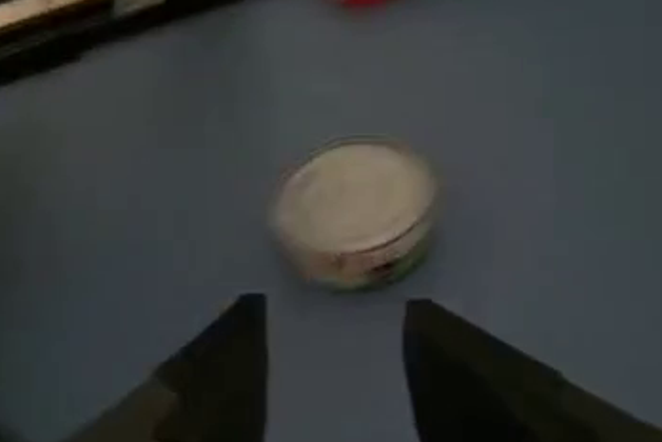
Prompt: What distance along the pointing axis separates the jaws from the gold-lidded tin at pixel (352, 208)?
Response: 20.8 centimeters in the pointing direction.

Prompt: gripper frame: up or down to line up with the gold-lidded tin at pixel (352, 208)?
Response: It's down.

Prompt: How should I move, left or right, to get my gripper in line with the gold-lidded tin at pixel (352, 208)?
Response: Should be right.

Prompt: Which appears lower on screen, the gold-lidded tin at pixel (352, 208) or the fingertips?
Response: The fingertips are lower in the image.

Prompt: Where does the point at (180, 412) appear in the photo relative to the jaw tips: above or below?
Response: The point at (180, 412) appears below the jaw tips in the photo.

